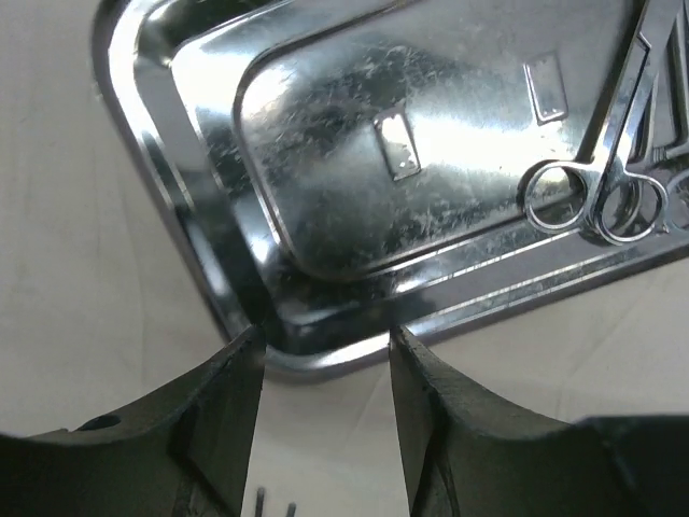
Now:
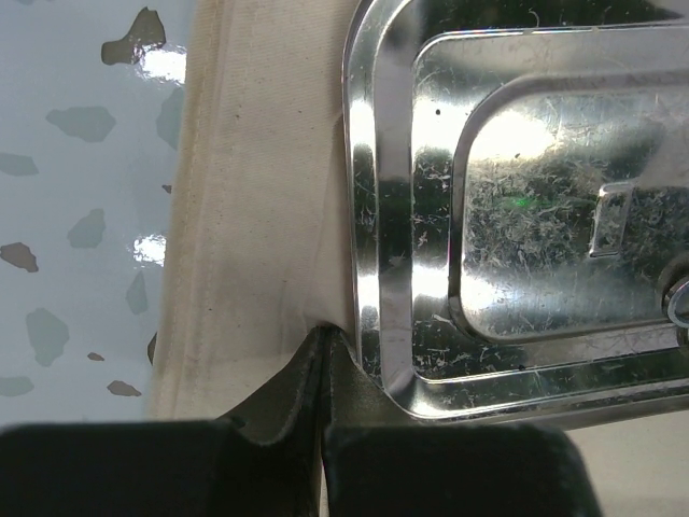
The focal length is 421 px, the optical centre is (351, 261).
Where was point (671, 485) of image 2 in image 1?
[562, 336]
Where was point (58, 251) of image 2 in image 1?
out of view
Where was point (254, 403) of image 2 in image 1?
on the gripper
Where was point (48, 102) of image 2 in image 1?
out of view
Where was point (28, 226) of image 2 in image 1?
out of view
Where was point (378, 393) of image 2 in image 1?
on the gripper
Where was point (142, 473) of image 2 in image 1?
on the gripper
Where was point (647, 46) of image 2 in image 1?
out of view
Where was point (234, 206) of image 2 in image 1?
out of view
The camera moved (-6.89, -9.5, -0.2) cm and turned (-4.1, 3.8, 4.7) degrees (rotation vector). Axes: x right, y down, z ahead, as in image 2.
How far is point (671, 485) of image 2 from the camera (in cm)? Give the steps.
Same point in image 1: (562, 336)
Lens distortion: small
Corrected for the turn = (562, 336) rotated by (4.1, -3.8, -4.7) degrees = (531, 288)
Shift in y = 288 - 485 = -197 px
Pixels from centre = 288 - 261 = 27 px
Depth = (focal length * move down - pixels from centre * move ahead) / shift = (421 * (-9.5) - 27 * (-0.2)) / (-197) = (-3999.5 - (-5.4)) / (-197) = -3994.1 / (-197) = 20.3 cm
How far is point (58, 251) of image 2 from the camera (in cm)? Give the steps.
Same point in image 1: out of view, so can't triangulate
Estimated depth ~ 13.0 cm
